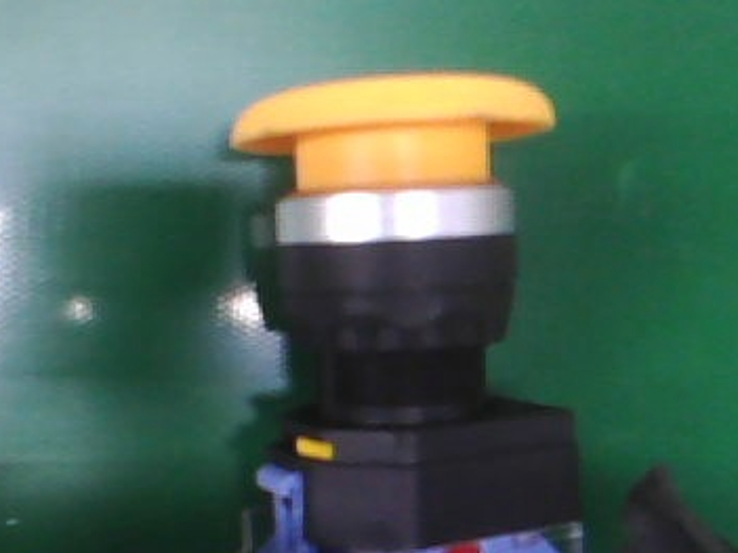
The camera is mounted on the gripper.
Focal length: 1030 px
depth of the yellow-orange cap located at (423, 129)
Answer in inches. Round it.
5
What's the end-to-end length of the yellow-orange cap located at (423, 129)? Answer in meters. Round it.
0.04
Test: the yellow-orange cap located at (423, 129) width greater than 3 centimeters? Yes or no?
No
